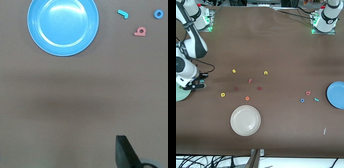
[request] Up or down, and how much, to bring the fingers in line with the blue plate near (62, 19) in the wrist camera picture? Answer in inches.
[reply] Up 6.1 inches.
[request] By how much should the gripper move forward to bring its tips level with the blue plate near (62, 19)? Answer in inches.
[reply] 16.3 inches.
